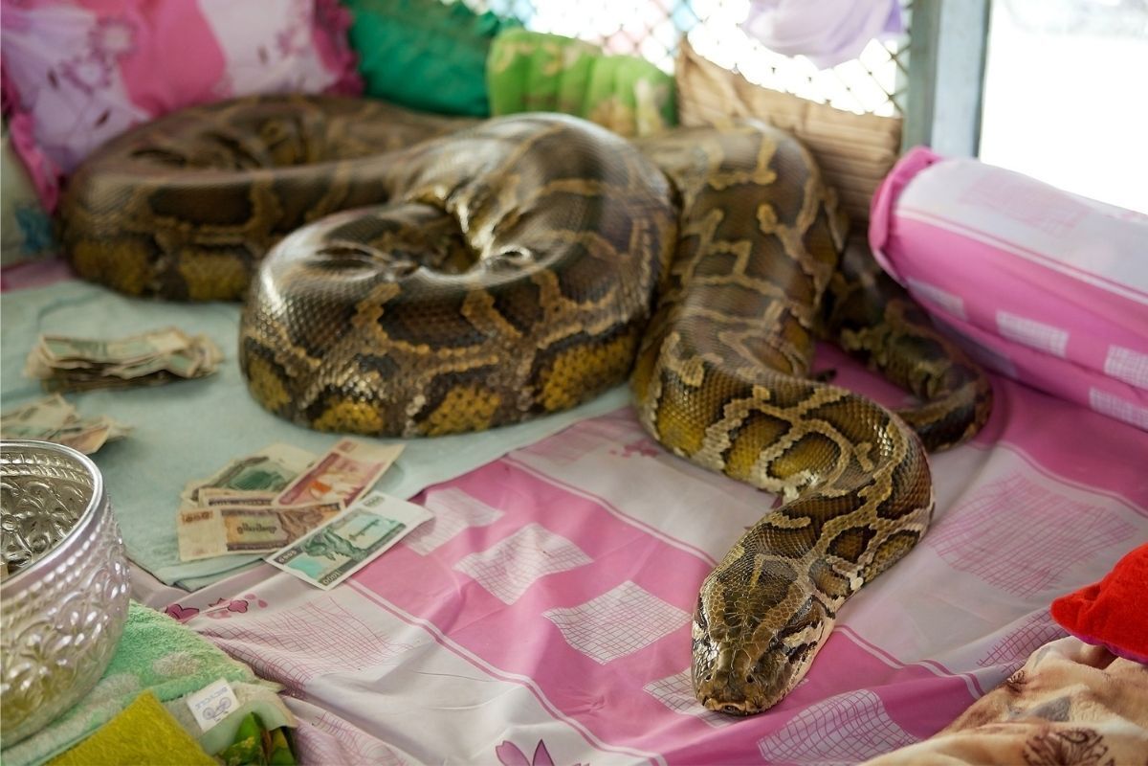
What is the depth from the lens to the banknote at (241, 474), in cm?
313.3
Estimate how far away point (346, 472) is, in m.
3.090
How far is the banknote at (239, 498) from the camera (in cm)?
301.0
